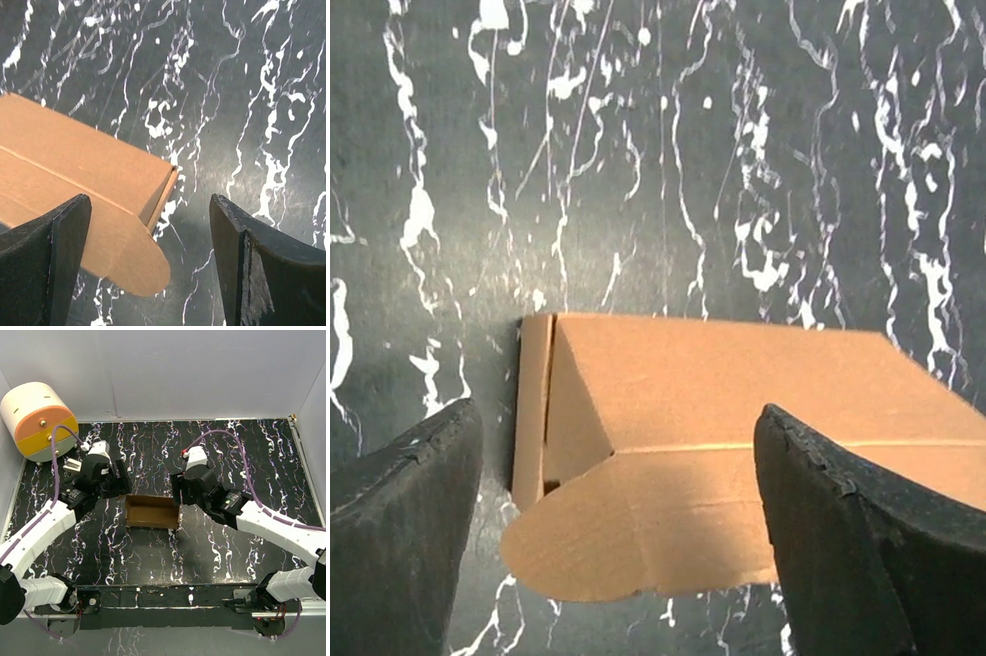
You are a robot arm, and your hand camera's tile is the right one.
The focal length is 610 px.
**Question:** How far does the box at 717,406 sit from the gripper fingertips? [inches]
**Answer:** 3.0

